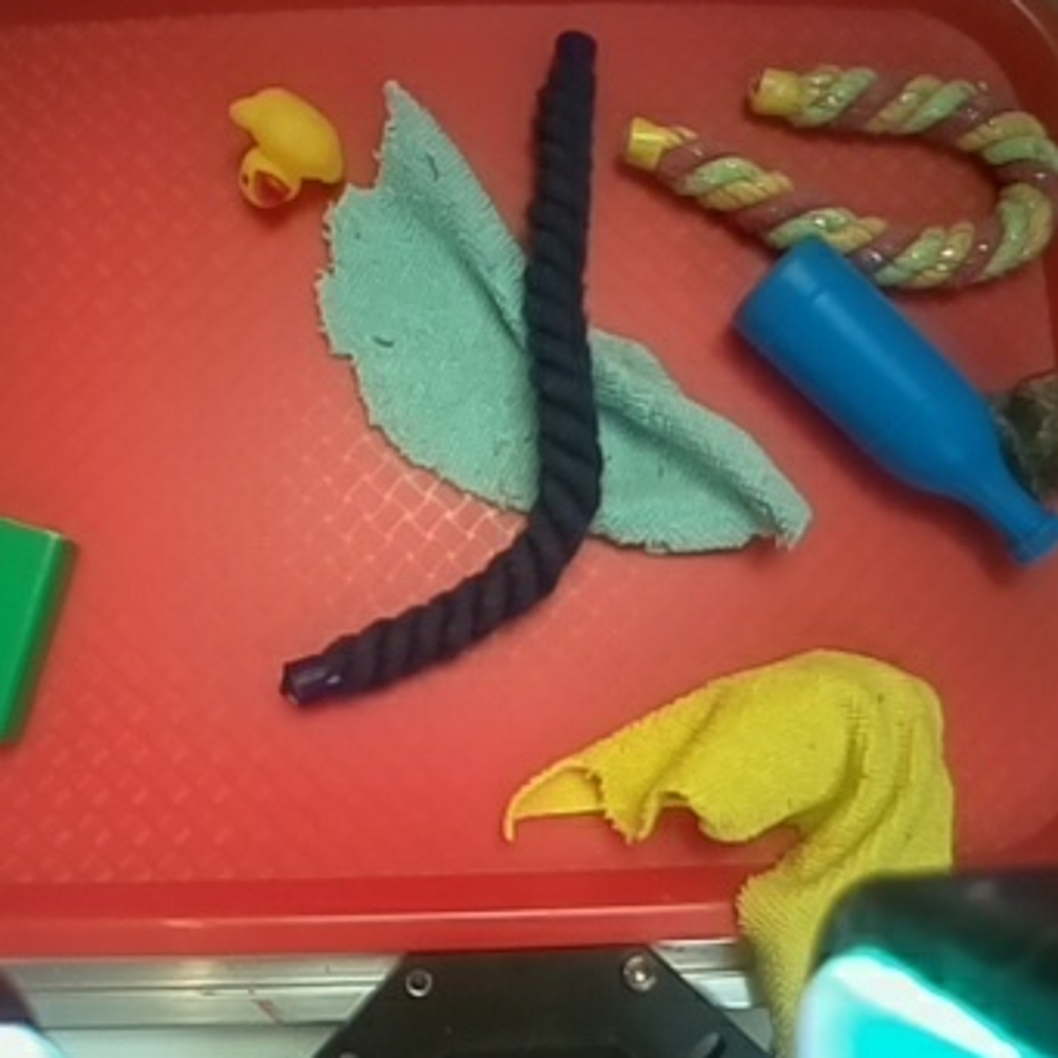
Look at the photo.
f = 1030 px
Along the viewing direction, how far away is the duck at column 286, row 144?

The depth is 31.2 cm.

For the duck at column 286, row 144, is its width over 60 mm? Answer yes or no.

no

